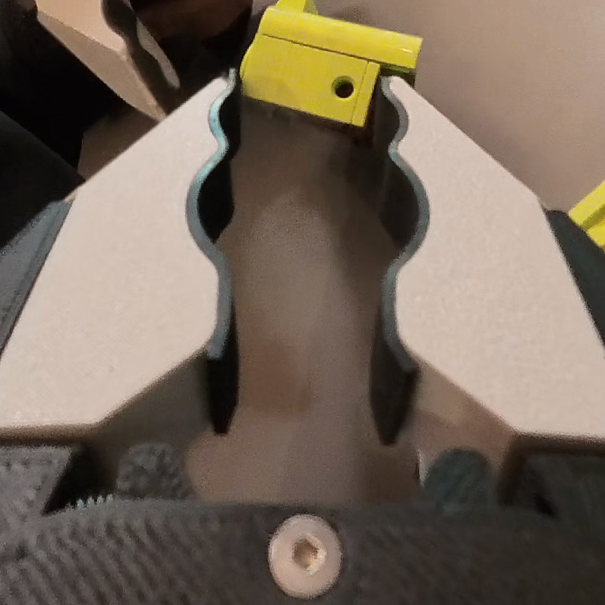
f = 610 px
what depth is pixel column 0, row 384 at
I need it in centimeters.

The camera is 7.3 centimeters from pixel column 0, row 384.

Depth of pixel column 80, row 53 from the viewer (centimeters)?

Around 17.2 centimeters.

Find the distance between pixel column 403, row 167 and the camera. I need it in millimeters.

I'd say 100 millimeters.

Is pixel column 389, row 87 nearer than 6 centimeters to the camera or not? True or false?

False.

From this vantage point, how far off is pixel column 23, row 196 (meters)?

Approximately 0.283 meters.

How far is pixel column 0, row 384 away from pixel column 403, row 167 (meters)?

Approximately 0.065 meters.

